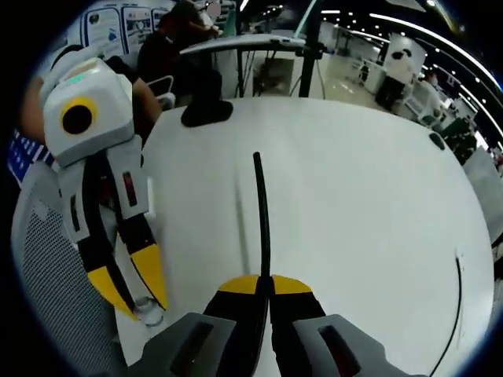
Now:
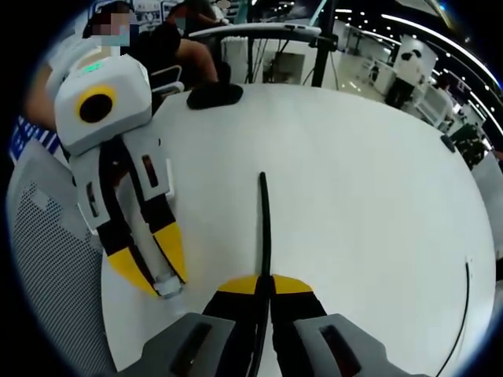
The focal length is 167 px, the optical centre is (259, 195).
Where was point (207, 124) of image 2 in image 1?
[200, 142]
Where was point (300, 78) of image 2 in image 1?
[290, 84]
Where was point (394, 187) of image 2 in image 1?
[380, 193]
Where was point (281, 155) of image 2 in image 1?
[270, 171]
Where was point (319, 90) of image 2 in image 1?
[307, 100]
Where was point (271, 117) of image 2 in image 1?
[260, 132]
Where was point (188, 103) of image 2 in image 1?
[182, 120]
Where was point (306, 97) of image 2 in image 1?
[295, 108]
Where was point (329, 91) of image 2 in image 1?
[317, 100]
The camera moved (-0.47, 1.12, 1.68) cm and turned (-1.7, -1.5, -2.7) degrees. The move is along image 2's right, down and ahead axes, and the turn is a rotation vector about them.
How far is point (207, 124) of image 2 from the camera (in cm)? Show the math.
In image 1: (200, 142)
Lens distortion: too large to triangulate
Estimated depth: about 22.0 cm
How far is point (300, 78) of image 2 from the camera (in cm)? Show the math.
In image 1: (290, 84)
Lens distortion: too large to triangulate
Estimated depth: about 149.6 cm
